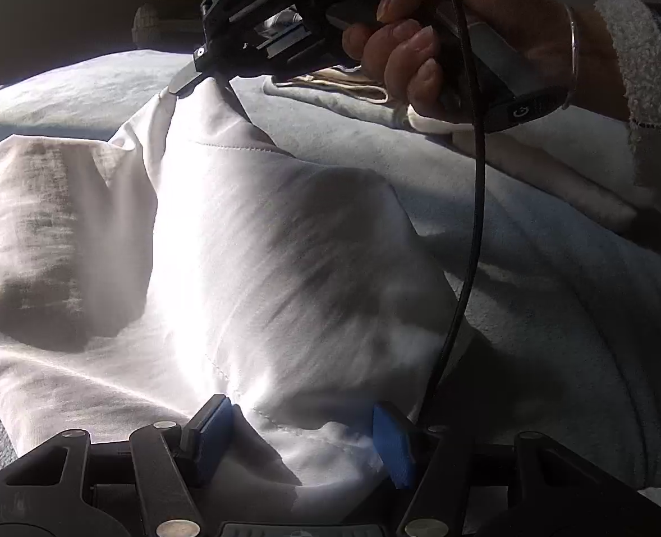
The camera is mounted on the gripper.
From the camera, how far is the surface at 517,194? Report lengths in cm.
39.2 cm
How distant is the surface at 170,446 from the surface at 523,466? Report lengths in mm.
83 mm
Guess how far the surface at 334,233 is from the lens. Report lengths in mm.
154 mm
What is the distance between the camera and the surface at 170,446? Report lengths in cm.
9.3 cm
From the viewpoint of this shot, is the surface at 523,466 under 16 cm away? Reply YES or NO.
YES
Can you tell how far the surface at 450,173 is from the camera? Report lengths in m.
0.391 m
